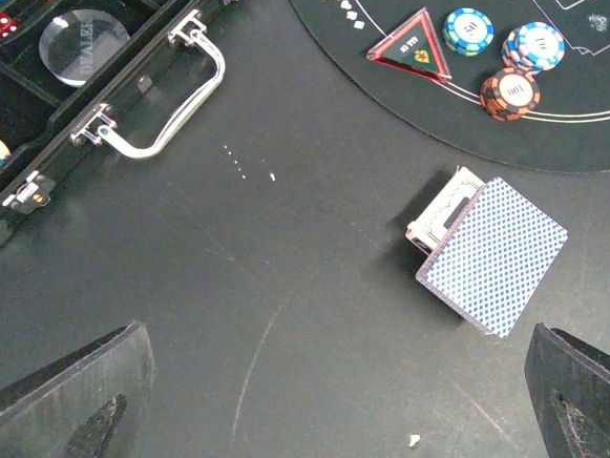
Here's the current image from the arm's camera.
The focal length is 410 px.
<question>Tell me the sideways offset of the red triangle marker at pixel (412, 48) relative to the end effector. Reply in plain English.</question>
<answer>In the left-right direction, the red triangle marker at pixel (412, 48) is displaced from the claw by 0.056 m right.</answer>
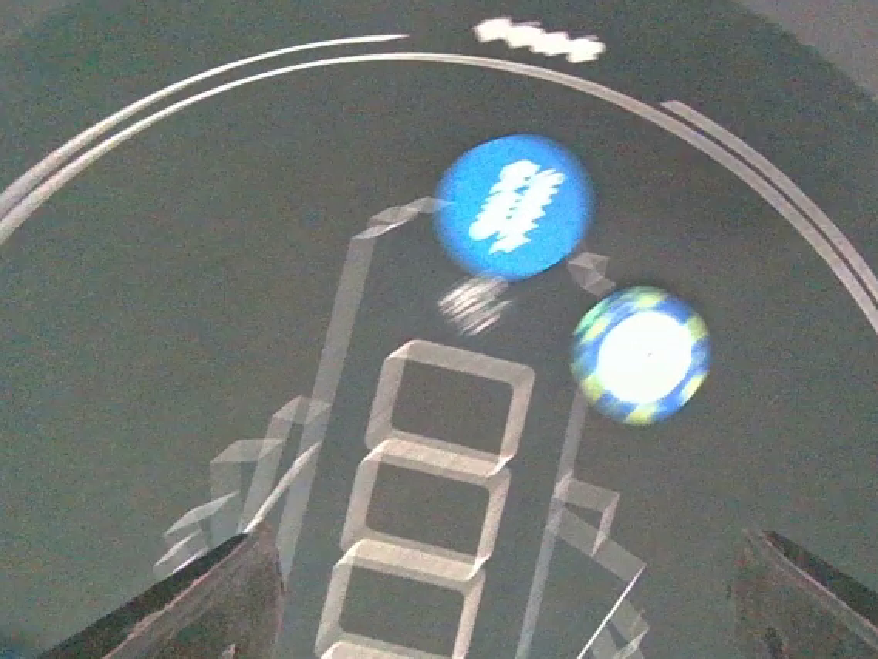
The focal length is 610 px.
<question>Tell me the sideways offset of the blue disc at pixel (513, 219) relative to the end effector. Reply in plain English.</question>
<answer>In the left-right direction, the blue disc at pixel (513, 219) is displaced from the claw by 0.004 m right.</answer>
